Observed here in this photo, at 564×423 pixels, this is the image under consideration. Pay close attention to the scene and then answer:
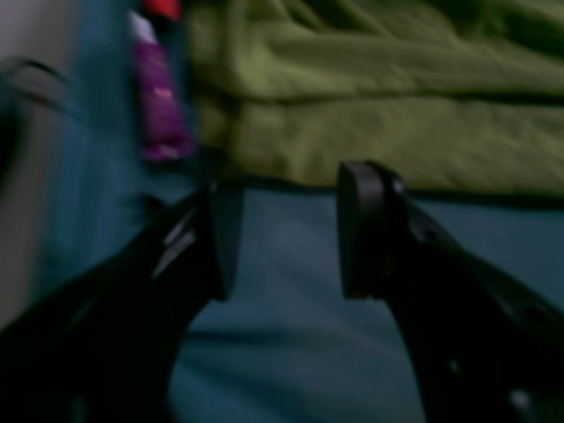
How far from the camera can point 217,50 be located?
0.19m

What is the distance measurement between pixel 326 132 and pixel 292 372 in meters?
0.14

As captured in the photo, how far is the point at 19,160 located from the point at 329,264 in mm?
181

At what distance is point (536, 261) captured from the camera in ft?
0.69

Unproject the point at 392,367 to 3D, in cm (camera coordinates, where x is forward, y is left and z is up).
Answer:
(18.6, -6.6, -9.4)

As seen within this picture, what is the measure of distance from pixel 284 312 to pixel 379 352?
63 mm

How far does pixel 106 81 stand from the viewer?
0.619ft

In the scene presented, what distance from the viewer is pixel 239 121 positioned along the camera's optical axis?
0.576 feet

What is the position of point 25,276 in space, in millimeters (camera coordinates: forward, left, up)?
(171, 132, -34)

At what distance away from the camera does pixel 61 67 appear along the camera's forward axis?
0.625ft

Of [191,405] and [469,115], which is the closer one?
[191,405]

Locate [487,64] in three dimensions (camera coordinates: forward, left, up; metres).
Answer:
(0.217, -0.146, 0.104)

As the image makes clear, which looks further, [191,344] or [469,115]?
[469,115]

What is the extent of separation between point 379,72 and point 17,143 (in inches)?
8.25

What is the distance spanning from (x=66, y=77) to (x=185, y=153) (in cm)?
6.9

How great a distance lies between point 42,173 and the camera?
181 mm

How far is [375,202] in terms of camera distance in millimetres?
85

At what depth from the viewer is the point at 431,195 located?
21.1 cm

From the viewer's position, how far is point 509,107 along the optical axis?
0.22m

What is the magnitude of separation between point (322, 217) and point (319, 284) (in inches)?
1.61
